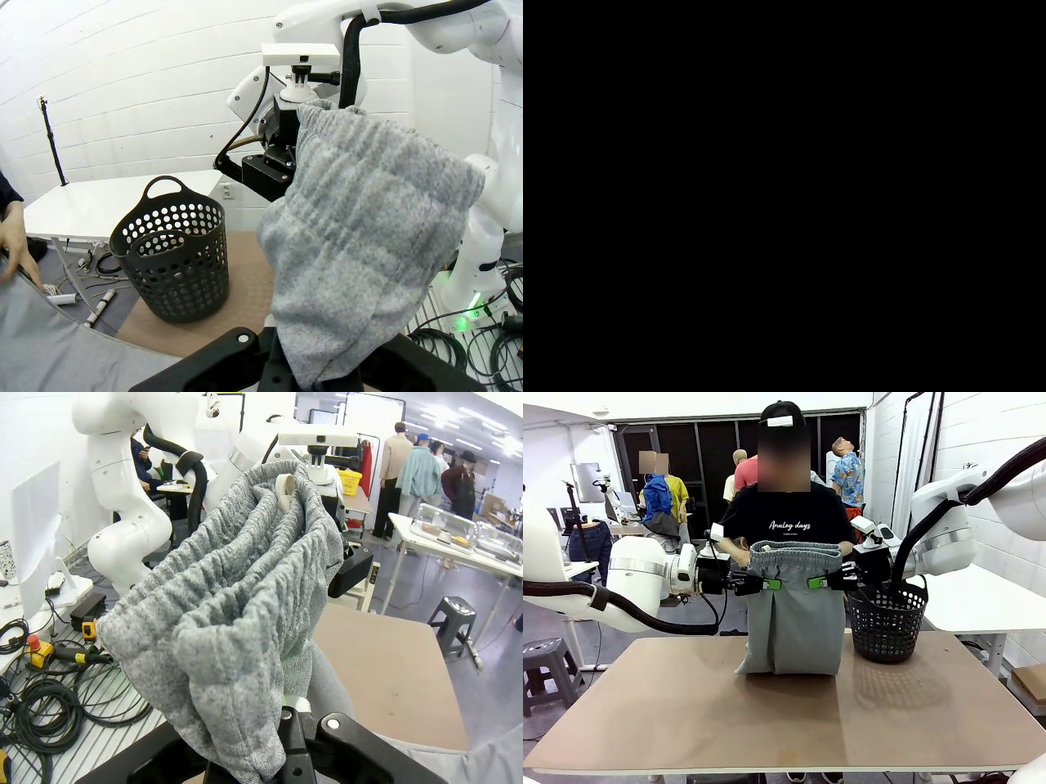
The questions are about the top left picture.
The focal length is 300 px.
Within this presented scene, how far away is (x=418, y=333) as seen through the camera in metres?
0.601

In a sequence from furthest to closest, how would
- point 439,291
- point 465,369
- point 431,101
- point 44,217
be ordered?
point 431,101 > point 44,217 > point 439,291 > point 465,369

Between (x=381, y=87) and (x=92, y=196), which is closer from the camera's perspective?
(x=92, y=196)

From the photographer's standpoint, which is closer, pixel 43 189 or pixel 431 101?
pixel 431 101

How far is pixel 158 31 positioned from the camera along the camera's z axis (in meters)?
1.517

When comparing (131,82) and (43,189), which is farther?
(43,189)

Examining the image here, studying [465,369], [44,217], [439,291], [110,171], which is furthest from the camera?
[110,171]

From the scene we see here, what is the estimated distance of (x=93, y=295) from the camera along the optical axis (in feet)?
6.165

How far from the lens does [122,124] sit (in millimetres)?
1789

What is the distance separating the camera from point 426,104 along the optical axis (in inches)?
55.02

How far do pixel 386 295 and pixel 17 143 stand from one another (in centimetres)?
302.1

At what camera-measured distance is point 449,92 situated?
1.334m

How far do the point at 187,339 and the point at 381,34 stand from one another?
1704 mm

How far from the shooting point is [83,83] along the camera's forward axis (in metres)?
1.705

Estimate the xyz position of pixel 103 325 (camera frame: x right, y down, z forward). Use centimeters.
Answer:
(-103.8, 82.9, 163.4)

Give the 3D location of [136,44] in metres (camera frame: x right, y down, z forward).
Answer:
(-0.783, -0.978, 1.563)

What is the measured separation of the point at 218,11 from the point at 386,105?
112.1 centimetres

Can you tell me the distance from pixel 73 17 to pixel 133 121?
0.958 metres

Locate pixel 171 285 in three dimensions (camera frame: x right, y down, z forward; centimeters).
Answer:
(-15.8, 15.2, 49.5)

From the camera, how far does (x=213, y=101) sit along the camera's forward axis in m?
1.662

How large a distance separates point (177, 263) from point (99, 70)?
1.803 m

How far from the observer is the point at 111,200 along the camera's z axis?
120.8 cm

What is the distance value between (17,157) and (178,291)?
2.717 m
